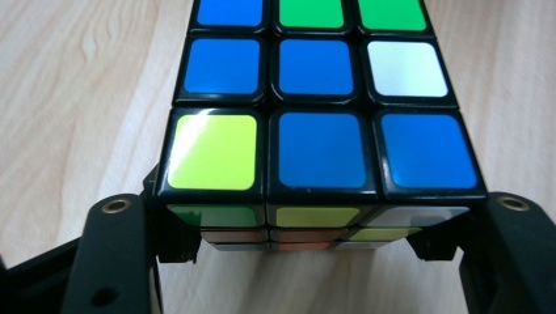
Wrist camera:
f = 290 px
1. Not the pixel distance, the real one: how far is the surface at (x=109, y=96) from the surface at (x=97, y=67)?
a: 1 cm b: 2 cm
b
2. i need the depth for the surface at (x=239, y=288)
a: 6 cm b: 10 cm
b
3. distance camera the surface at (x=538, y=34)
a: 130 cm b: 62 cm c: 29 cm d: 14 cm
d
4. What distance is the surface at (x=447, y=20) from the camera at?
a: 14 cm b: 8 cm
a
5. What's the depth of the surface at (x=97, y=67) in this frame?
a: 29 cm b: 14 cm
b
